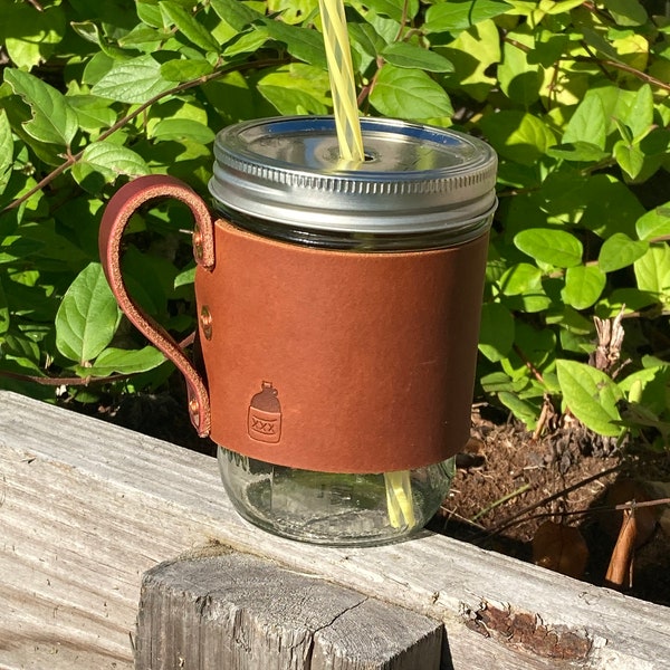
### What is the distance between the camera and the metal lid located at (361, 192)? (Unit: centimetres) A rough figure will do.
I'd estimate 51 cm.

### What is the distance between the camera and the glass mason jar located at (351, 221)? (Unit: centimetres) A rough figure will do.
I'd estimate 52 cm.

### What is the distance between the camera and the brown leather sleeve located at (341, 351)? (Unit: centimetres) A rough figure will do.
I'd estimate 54 cm.

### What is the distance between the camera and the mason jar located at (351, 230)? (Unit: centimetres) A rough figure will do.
I'd estimate 52 cm.

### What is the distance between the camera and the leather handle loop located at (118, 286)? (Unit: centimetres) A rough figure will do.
I'd estimate 56 cm.

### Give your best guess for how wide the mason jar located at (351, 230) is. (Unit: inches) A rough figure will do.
About 3 in across.

